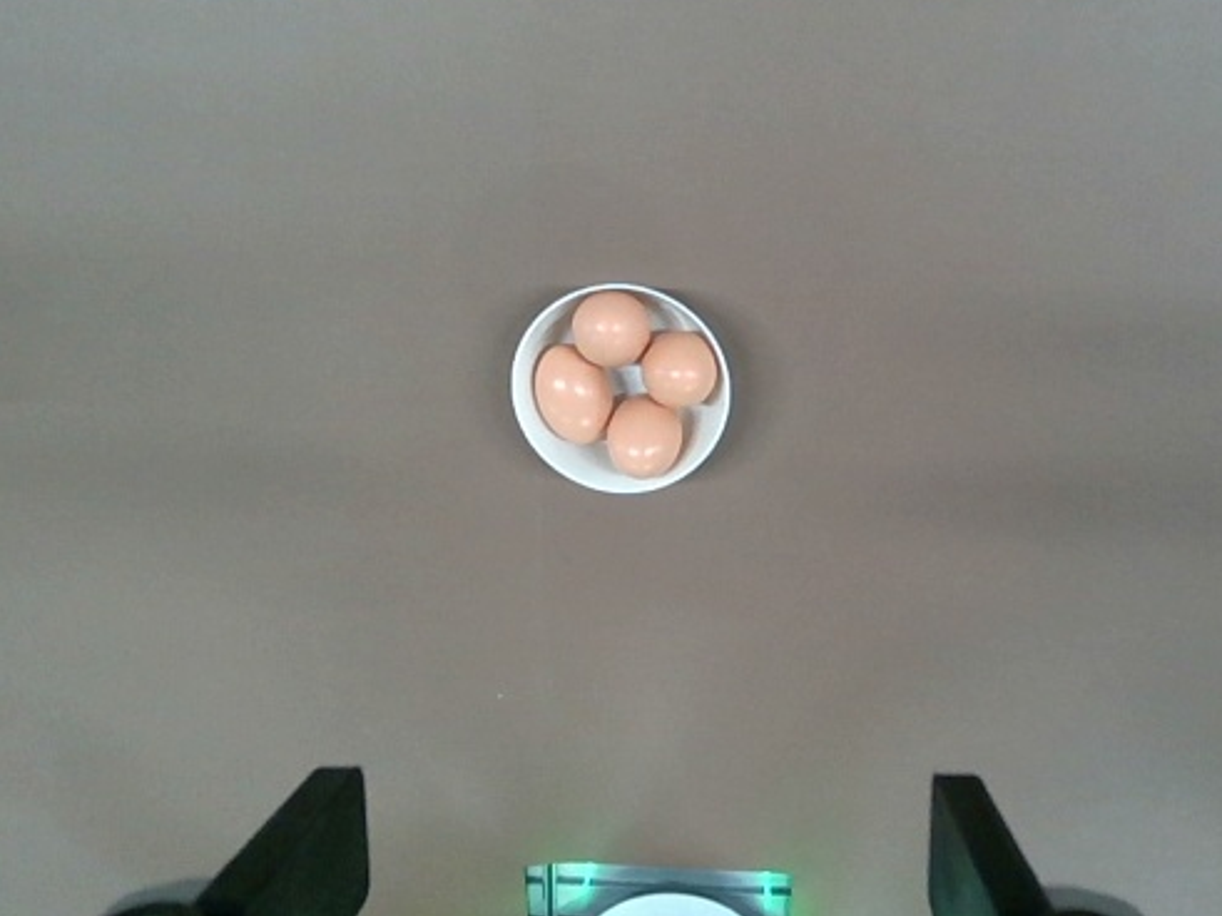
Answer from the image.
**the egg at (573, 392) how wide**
4.9 centimeters.

